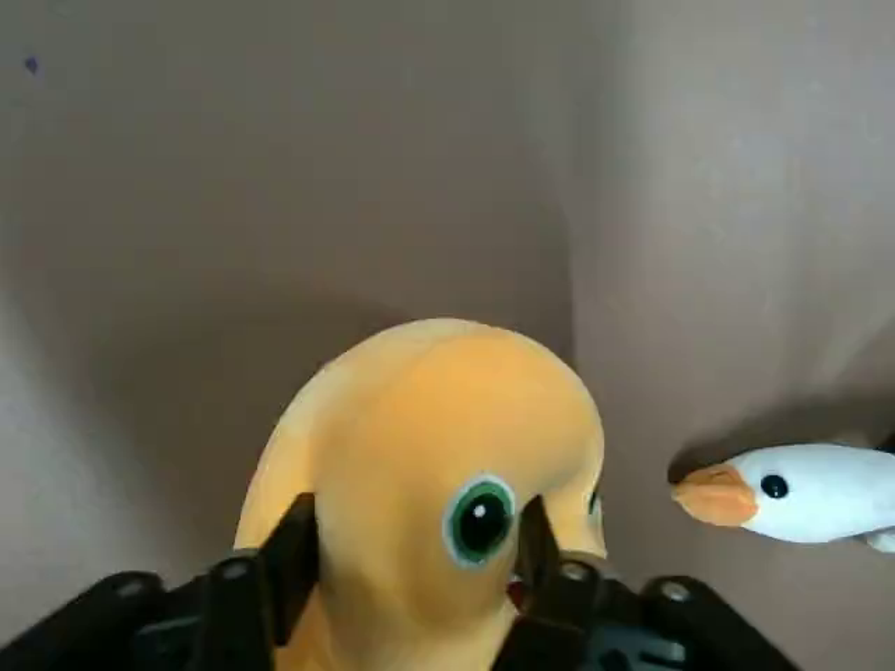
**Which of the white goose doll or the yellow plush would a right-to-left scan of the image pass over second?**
the yellow plush

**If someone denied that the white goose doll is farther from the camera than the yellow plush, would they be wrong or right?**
wrong

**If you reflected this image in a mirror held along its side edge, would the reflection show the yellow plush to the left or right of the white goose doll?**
right

